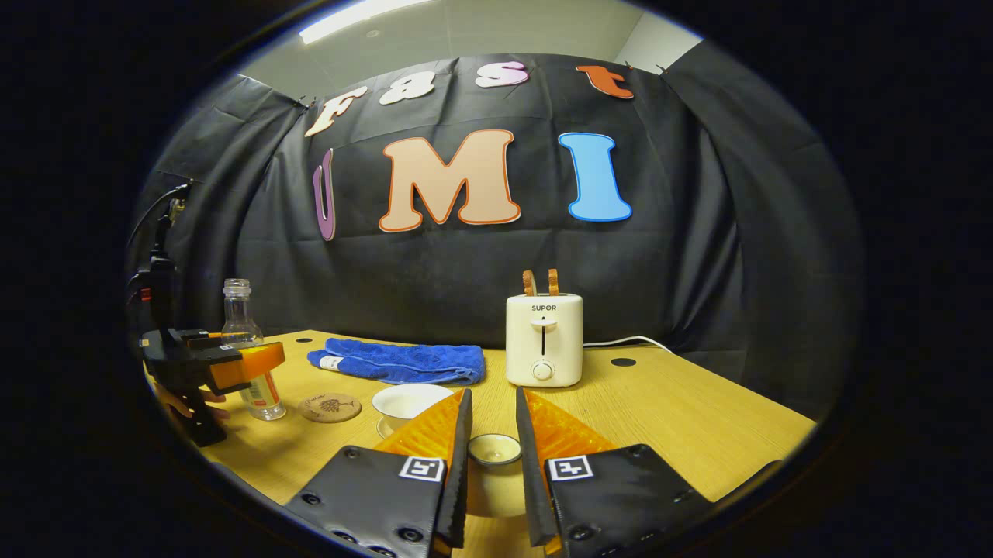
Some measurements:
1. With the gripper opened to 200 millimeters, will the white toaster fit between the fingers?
yes
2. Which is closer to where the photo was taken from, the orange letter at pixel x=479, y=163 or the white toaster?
The white toaster sits closer.
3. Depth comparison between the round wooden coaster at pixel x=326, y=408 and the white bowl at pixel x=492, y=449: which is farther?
Looks like the round wooden coaster.
